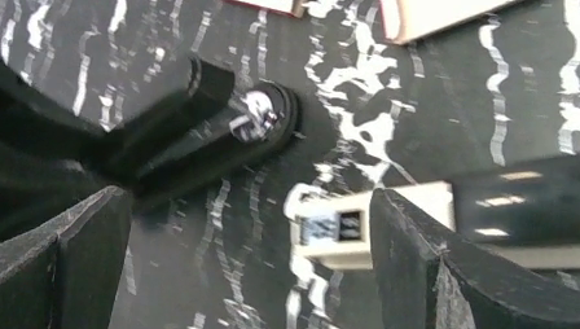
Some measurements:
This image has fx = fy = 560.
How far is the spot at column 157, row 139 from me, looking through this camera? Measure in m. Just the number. 0.296
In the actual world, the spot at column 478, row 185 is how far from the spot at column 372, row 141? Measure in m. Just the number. 0.091
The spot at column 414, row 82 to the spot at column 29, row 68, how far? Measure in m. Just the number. 0.375
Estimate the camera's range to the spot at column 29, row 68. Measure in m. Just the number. 0.494
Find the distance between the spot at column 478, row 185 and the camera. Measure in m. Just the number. 0.190
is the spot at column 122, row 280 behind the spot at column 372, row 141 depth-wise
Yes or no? yes
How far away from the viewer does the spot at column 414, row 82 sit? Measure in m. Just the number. 0.267
